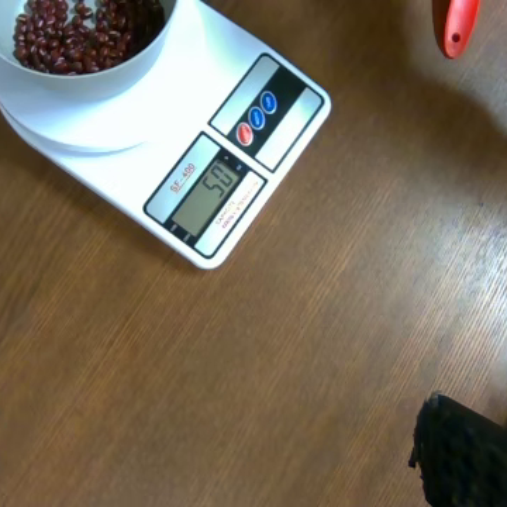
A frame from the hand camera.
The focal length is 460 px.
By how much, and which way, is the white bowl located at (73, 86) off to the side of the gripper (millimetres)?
75 left
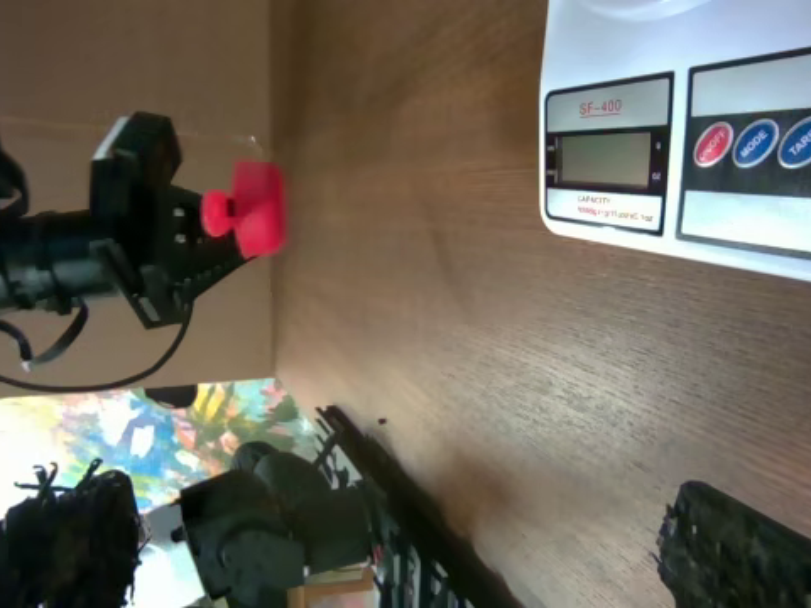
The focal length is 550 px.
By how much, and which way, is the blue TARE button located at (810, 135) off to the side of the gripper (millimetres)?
109 right
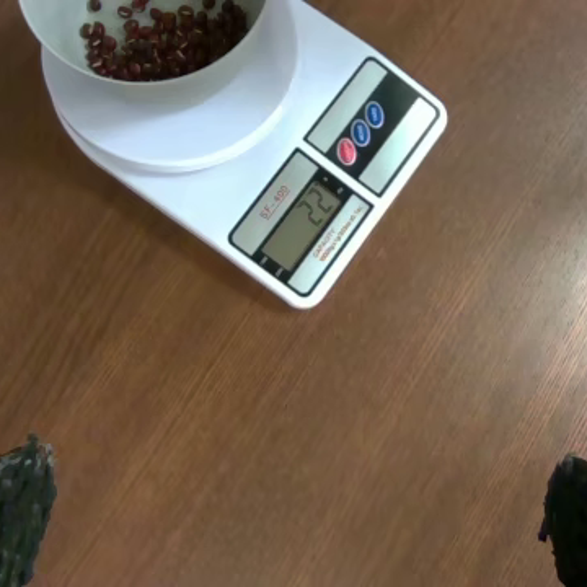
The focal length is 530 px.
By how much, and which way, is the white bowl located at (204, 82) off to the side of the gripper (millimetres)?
50 left
